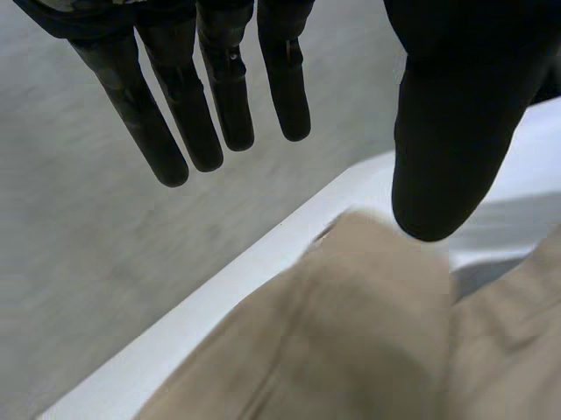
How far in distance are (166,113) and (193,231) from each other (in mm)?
232

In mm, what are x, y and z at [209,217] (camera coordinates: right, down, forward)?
(-142, 9, 684)

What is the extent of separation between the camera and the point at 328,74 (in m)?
0.922

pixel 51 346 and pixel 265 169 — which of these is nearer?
pixel 51 346

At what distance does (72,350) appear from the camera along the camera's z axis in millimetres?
526

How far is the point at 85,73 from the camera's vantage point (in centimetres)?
58.5

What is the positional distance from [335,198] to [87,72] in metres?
0.507

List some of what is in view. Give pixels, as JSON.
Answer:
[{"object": "tan cloth", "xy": [351, 342]}]

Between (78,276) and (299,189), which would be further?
(299,189)

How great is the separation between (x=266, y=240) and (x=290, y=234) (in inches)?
3.32

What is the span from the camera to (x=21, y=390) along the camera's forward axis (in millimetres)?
486

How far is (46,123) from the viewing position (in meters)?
0.544

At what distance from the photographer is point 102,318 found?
1.822ft

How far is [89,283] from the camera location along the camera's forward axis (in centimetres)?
55.1

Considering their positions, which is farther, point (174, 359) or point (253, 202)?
point (253, 202)

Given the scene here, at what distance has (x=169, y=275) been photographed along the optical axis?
625 millimetres

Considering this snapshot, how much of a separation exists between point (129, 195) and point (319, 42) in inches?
25.29

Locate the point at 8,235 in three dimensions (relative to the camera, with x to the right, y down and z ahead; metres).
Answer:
(-0.400, 0.034, 0.500)
